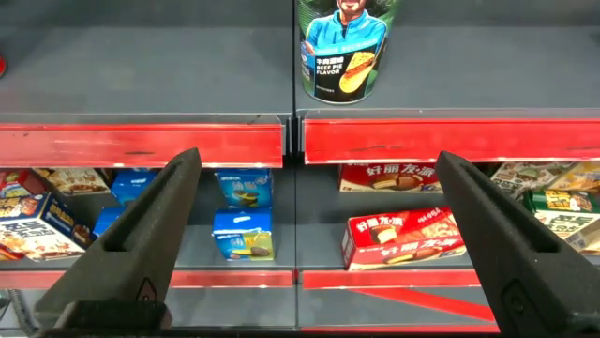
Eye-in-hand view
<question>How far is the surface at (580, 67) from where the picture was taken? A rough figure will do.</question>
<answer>11 inches</answer>
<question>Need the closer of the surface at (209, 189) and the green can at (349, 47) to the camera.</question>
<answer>The green can at (349, 47)</answer>
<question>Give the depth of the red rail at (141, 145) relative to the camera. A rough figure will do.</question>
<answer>10 inches</answer>
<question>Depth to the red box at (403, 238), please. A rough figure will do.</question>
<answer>19 inches</answer>
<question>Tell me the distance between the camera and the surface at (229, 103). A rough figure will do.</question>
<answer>10 inches</answer>
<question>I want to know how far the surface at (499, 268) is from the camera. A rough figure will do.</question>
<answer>3 inches</answer>
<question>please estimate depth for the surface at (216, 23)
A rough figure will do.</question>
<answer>14 inches</answer>
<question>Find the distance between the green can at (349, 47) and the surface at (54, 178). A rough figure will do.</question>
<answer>22 inches</answer>
